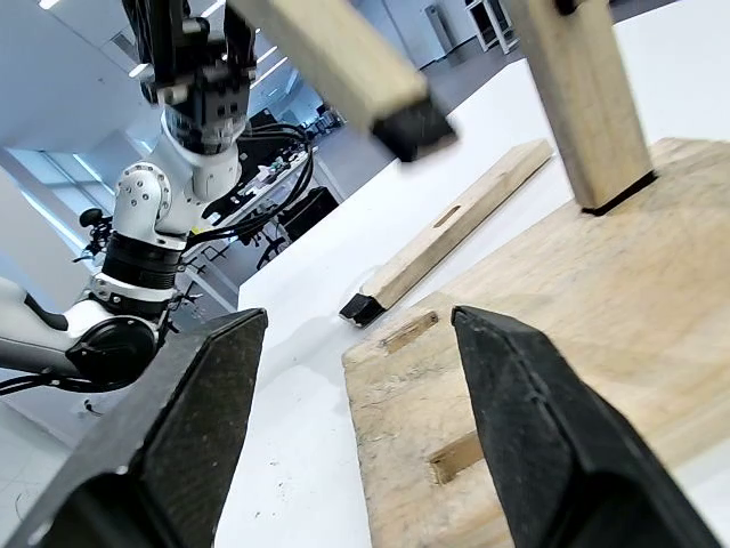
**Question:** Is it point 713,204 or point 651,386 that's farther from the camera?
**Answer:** Point 713,204

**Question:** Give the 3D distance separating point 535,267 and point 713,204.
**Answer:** 7.3 cm

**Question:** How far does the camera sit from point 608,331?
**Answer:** 13.5 cm

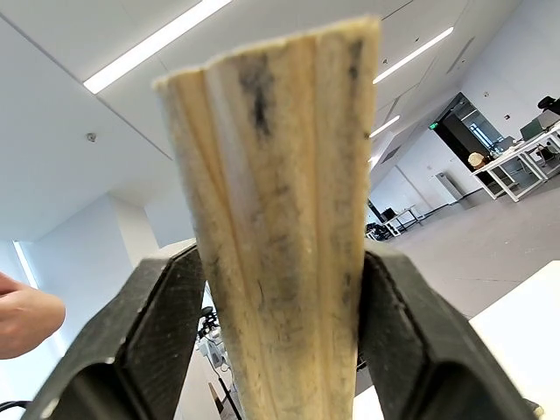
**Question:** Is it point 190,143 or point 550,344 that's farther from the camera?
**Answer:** Point 550,344

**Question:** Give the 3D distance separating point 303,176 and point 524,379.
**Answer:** 52.6 cm

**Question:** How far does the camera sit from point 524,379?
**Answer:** 37.6 cm

